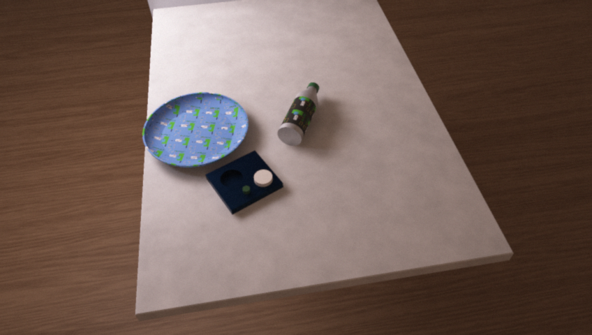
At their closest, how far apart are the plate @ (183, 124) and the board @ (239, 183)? about 15 millimeters
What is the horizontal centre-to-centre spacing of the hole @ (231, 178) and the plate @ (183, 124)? about 179 millimeters
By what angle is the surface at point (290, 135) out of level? about 90°
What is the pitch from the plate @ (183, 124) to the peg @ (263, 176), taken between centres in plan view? about 228 millimeters
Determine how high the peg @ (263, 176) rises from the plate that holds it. about 10 millimeters
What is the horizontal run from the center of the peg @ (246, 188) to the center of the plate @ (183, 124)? about 229 millimeters
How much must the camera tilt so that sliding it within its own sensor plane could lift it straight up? about 49°
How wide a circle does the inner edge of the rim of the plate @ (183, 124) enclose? about 242 millimeters
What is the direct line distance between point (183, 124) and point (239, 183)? about 251 millimeters
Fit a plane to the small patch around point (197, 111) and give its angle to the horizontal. about 3°
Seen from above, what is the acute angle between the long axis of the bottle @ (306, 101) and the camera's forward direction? about 20°
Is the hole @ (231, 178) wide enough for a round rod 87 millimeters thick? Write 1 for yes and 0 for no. 0
